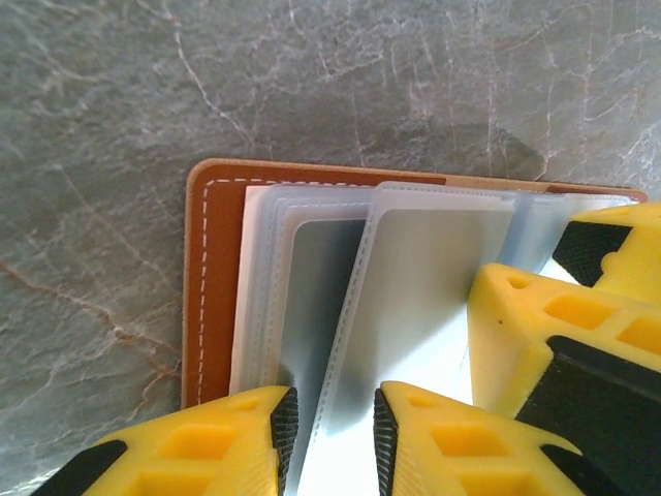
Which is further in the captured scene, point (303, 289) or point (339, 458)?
point (339, 458)

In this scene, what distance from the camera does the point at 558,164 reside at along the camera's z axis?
119 millimetres

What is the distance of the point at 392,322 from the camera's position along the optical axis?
9.8 centimetres

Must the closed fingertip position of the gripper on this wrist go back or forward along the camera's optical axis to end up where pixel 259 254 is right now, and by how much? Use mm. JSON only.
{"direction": "back", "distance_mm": 18}

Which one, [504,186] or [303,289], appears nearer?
[303,289]

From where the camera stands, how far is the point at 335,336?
0.315 ft

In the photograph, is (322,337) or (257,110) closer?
(257,110)

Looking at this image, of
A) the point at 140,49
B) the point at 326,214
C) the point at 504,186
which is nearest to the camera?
the point at 140,49

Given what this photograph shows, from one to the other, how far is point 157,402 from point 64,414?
1.7 cm

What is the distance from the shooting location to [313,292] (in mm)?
87

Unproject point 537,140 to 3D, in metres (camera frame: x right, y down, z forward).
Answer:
(0.058, -0.030, 0.110)

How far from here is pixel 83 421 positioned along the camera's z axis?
0.081m

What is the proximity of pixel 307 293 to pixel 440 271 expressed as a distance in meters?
0.036

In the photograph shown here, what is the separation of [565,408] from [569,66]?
85 millimetres

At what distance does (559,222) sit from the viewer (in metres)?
0.119

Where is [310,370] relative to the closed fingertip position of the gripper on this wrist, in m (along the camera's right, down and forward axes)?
(-0.005, -0.006, 0.002)

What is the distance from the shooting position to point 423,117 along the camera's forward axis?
89 millimetres

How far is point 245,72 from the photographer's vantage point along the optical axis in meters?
0.068

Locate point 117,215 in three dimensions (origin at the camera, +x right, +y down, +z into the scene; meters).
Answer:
(-0.035, -0.006, 0.068)

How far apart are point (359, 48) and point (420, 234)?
1.61 inches

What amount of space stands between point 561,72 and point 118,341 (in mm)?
122

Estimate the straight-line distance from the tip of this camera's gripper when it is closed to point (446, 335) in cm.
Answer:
4.0

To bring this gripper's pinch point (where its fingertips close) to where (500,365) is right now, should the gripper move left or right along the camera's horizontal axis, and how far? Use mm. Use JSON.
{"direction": "right", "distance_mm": 34}

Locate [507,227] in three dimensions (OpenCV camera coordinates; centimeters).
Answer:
(4.9, -0.6, 10.8)

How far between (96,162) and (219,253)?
0.025 metres

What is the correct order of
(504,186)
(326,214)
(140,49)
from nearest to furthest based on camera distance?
(140,49)
(326,214)
(504,186)

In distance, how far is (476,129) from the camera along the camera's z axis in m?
0.098
